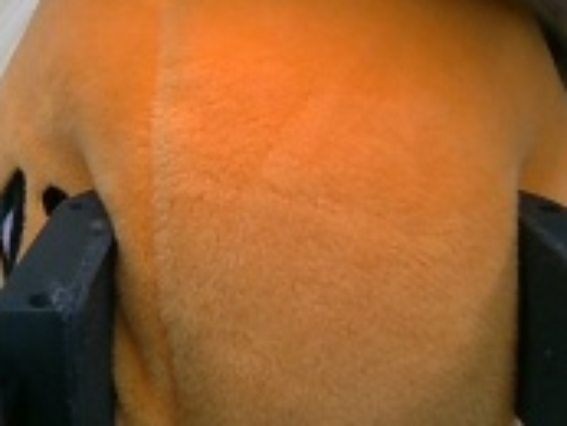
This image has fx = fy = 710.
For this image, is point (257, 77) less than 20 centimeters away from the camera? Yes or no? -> Yes
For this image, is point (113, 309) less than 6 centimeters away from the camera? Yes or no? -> No
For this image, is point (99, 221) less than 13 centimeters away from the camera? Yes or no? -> Yes
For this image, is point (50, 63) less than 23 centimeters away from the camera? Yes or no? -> Yes
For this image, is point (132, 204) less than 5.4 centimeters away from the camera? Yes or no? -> No
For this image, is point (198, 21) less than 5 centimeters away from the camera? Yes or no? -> No
